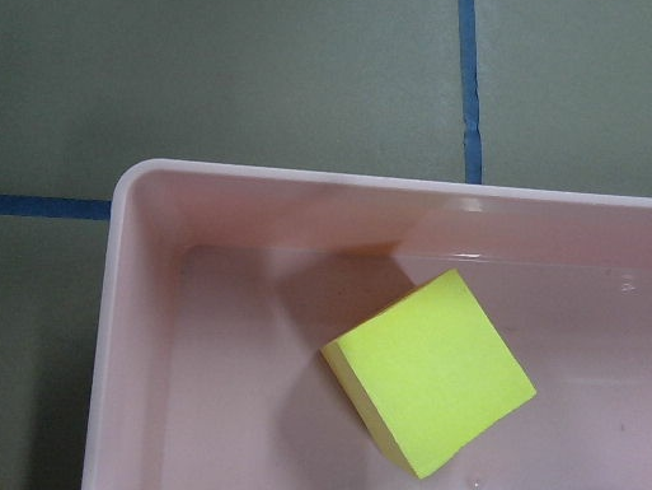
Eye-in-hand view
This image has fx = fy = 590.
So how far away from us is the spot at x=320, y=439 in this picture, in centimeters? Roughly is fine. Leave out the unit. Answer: 29
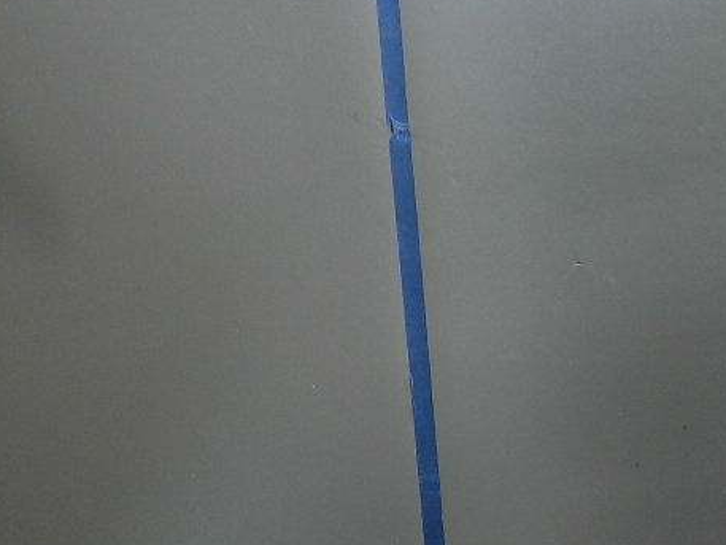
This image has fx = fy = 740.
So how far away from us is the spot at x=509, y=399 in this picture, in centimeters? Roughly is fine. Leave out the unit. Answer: 35
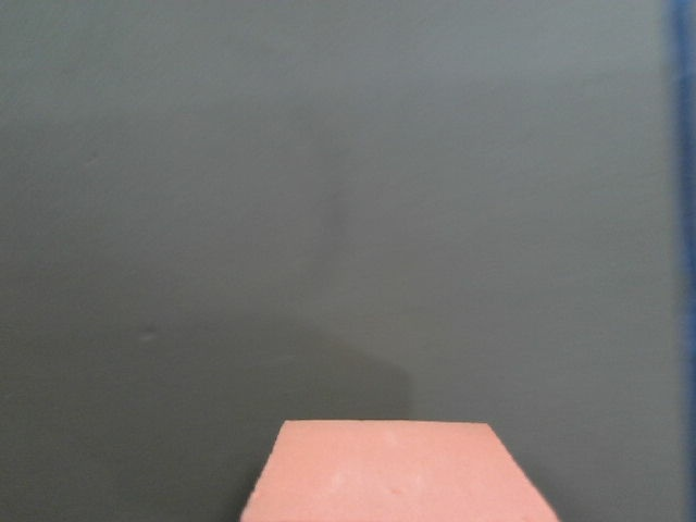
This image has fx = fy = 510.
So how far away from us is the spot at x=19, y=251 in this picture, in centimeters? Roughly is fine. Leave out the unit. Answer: 18
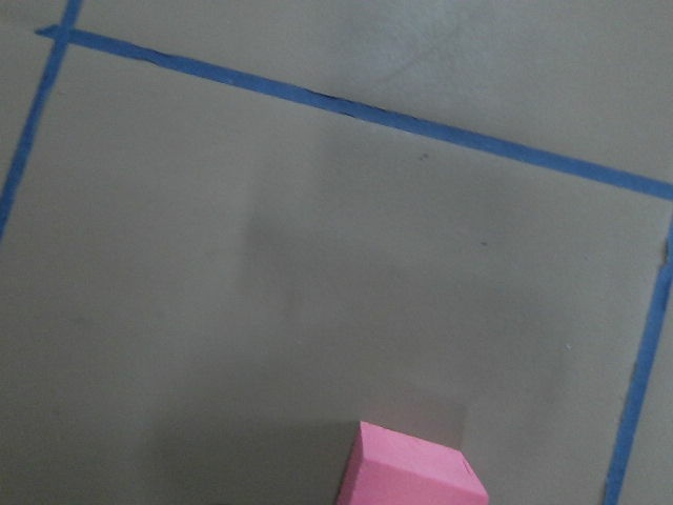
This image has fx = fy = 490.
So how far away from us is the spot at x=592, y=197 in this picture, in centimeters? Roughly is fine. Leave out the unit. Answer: 29
